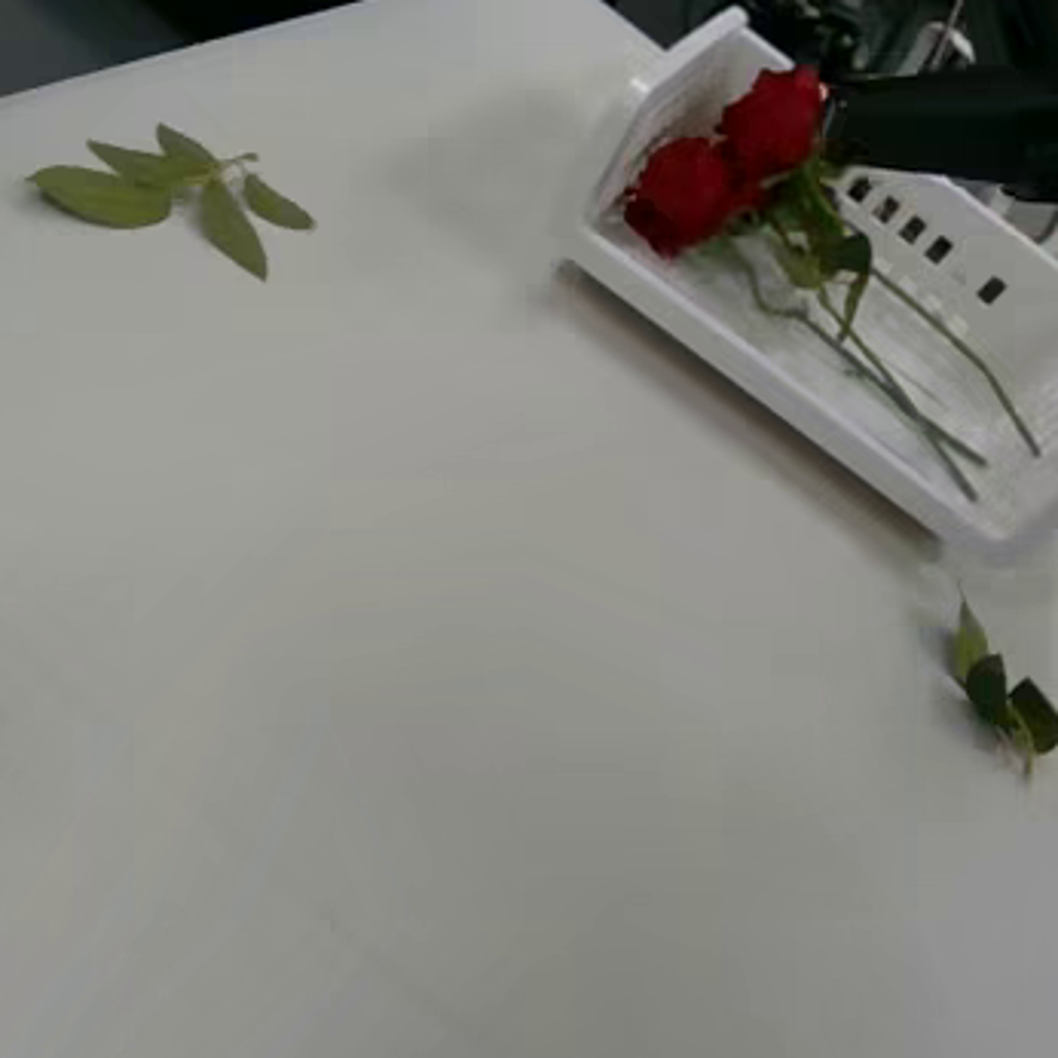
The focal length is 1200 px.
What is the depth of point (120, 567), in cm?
46.9
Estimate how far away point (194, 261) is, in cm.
60.3
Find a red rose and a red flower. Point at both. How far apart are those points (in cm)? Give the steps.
Red rose: at (781, 123), depth ≈ 77.9 cm
Red flower: at (677, 200), depth ≈ 78.8 cm
Gap in the image plane ≈ 8.2 cm
Depth gap = 78.8 - 77.9 = 0.9 cm
Distance = √(gap in the image plane² + depth gap²) = √(8.2² + 0.9²) = 8.2 cm
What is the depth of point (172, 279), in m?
0.59
